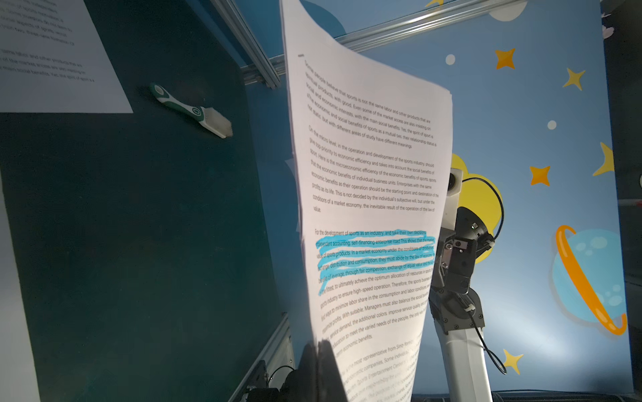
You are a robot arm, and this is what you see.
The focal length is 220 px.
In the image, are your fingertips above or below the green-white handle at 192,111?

Below.

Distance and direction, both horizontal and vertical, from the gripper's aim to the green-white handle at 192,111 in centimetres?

Left: 21.6 cm; up: 6.8 cm.

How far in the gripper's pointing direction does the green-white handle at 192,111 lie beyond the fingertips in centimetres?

Around 36.6 cm.

